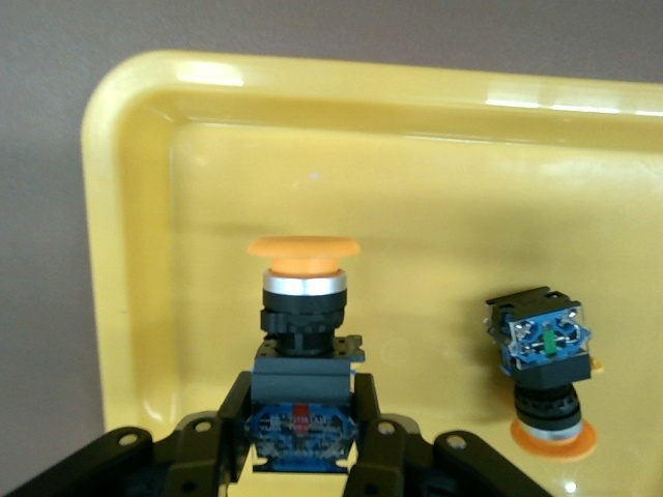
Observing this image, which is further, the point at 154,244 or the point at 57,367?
the point at 57,367

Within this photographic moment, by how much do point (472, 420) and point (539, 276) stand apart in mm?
87

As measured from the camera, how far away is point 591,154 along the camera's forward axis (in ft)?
0.62

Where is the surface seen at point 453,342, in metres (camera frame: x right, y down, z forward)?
(0.062, 0.048, 0.209)

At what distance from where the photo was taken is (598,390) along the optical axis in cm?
21.9

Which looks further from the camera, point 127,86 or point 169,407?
point 169,407

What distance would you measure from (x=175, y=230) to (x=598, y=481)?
0.28m

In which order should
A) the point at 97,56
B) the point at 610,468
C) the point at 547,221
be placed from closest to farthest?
the point at 97,56 < the point at 547,221 < the point at 610,468

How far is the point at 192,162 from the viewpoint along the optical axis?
0.18 meters

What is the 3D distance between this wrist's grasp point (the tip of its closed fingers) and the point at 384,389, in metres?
0.07

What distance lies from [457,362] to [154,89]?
0.623ft

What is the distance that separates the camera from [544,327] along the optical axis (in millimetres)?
179

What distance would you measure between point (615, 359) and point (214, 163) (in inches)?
9.13

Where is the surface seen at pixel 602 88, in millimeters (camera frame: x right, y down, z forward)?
(105, -63, 156)

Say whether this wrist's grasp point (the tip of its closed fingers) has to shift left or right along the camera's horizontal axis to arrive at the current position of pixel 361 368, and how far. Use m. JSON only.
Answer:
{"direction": "right", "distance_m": 0.025}

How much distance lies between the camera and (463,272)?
0.658 feet

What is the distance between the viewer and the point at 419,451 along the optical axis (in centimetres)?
11.2

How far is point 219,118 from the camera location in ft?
0.58

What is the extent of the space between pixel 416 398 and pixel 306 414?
106mm

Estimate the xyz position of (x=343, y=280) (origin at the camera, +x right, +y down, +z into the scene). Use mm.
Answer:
(3, 10, 135)

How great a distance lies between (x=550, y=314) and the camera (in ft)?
0.58

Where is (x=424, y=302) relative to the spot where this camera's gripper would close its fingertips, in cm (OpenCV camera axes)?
(5.6, -3.3, 4.0)

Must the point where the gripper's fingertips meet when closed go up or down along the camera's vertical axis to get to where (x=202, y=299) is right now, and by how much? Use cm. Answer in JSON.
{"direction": "up", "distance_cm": 3.5}

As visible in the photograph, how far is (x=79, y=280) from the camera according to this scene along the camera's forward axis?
19.5 cm

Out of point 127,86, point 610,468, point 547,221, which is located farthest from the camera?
point 610,468

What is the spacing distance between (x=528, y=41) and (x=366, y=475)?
0.19m
